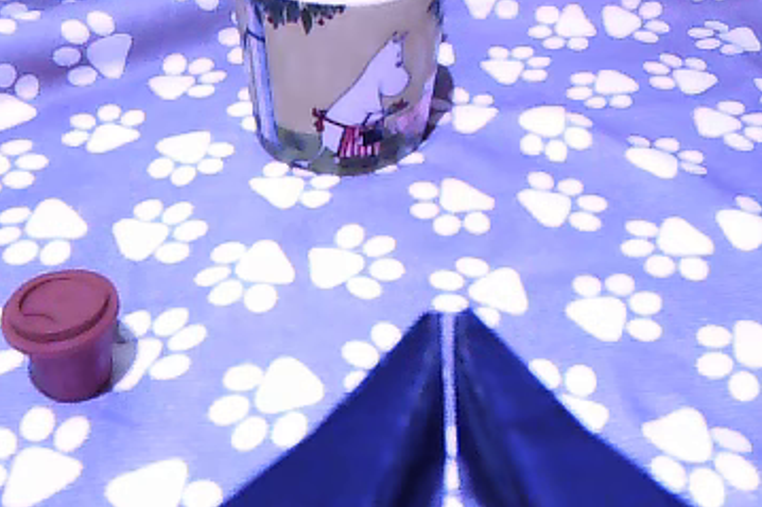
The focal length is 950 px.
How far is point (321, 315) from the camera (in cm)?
29.1
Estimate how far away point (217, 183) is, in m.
0.340
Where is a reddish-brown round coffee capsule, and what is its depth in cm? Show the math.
Location: (58, 317)
Edge pixels: (60, 272), (60, 399)
Size in pixels = 399 - 272 = 127 px
Real size: about 3.5 cm
Distance from the camera = focal length * real size / size in pixels = 950 * 3.5 / 127 = 26.2 cm
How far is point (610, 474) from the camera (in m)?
0.084
